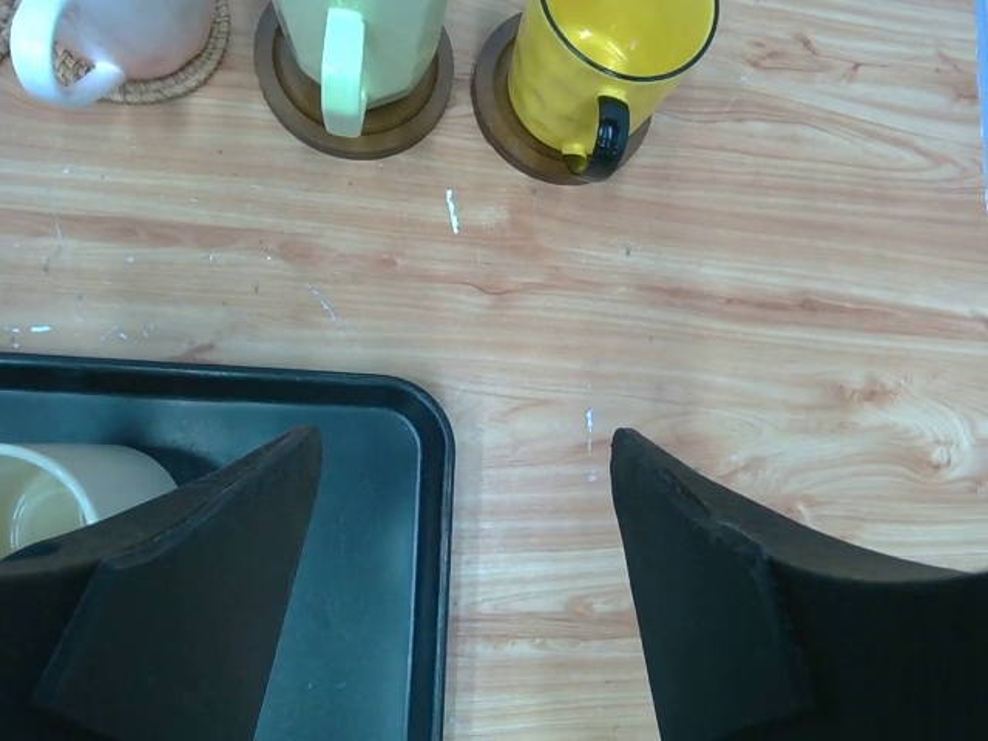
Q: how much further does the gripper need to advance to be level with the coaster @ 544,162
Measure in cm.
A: I'd say 23.3 cm.
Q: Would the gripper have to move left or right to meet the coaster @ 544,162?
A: Looks like right.
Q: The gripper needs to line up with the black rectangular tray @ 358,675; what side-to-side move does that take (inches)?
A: Roughly 2.4 in to the left for the black rectangular tray @ 358,675.
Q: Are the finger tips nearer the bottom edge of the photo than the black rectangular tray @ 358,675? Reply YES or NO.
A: NO.
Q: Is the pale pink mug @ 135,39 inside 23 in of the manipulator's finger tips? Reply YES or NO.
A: YES
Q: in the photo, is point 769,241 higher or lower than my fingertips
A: In the photo, point 769,241 appears higher than the fingertips.
